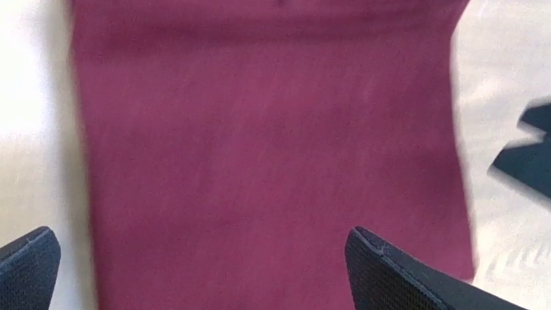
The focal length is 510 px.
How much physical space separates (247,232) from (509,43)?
26.1 centimetres

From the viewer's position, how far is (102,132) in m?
0.230

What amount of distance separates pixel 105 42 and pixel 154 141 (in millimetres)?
51

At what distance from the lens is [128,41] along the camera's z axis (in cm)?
23.4

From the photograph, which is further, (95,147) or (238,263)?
(238,263)

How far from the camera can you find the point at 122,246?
9.20 inches

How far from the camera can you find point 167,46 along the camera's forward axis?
0.806 ft

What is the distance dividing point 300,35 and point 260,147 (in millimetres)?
69

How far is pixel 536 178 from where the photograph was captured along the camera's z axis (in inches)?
8.41

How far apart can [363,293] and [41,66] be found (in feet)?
0.553

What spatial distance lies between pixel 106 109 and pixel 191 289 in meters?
0.099

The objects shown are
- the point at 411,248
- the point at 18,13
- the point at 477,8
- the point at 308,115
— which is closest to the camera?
the point at 18,13

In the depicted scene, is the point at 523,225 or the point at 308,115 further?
the point at 523,225

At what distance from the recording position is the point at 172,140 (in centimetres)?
25.0

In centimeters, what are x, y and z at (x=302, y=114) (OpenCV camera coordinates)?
(1.4, -2.3, 29.5)

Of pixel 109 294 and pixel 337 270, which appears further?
pixel 337 270

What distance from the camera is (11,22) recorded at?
0.210m

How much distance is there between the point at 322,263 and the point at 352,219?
3.3 centimetres

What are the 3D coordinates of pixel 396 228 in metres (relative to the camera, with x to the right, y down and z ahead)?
(0.076, 0.047, 0.332)

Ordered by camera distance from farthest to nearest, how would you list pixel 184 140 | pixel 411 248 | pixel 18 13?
pixel 411 248
pixel 184 140
pixel 18 13

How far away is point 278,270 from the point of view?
285mm

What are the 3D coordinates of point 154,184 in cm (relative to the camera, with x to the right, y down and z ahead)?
(-5.9, 1.5, 24.5)

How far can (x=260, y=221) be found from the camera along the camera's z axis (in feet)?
0.912
